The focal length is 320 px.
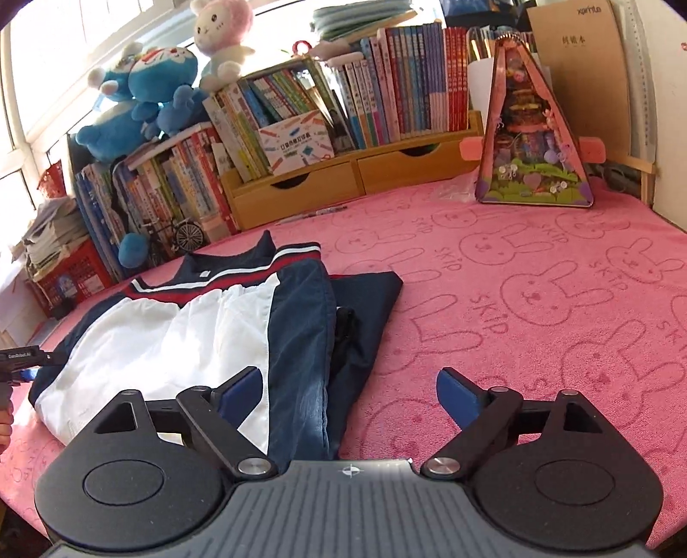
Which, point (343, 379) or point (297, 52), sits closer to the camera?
point (343, 379)

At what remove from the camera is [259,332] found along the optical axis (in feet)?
0.837

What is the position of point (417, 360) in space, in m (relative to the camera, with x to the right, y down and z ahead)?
(0.048, 0.047, 0.228)

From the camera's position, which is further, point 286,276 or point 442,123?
point 442,123

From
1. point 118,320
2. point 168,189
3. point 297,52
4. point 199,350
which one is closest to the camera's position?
point 199,350

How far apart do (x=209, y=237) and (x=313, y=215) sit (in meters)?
0.223

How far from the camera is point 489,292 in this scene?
269 mm

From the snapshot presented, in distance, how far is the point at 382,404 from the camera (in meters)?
0.205

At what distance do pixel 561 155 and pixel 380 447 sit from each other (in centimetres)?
40.4

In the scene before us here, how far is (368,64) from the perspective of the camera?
45.9 cm

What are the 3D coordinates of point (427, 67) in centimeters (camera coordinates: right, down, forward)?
(13.9, -42.0, 47.1)

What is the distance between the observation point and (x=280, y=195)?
562mm

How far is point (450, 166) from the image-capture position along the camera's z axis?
1.727 feet

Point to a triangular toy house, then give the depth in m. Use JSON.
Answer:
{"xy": [533, 142], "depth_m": 0.345}

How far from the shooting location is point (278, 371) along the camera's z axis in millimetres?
209

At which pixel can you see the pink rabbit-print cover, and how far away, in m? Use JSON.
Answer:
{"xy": [537, 309], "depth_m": 0.232}

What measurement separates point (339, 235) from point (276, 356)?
276mm

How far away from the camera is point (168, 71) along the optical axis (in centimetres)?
43.1

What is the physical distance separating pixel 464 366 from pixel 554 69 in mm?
525
